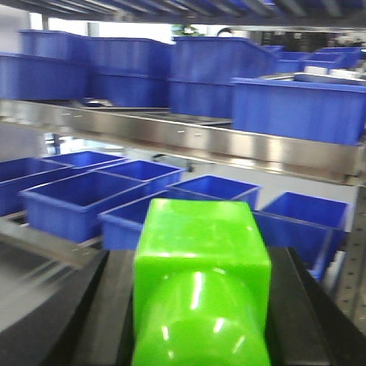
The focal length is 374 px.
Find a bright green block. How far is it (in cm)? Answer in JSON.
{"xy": [200, 283], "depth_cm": 8.6}
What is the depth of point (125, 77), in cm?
170.5
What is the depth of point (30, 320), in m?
0.079
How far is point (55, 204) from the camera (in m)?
1.498
